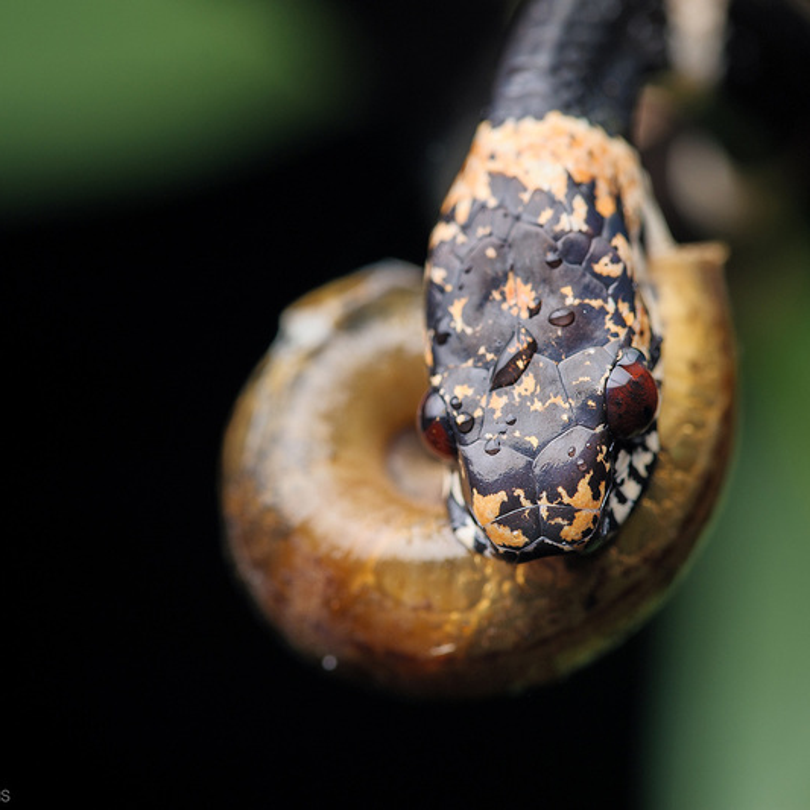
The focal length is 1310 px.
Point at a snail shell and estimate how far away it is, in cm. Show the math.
Pixel: (389, 514)
Edge pixels: (225, 523), (727, 464)
Size in the image = √((727 - 225)² + (523 - 464)²) = 505 px
Actual size ≈ 2.4 cm
Distance from the camera = focal length × actual size / size in the image = 1310 × 2.4 / 505 = 6.2 cm
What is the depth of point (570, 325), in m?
0.060
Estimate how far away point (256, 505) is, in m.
0.065
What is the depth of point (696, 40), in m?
0.088
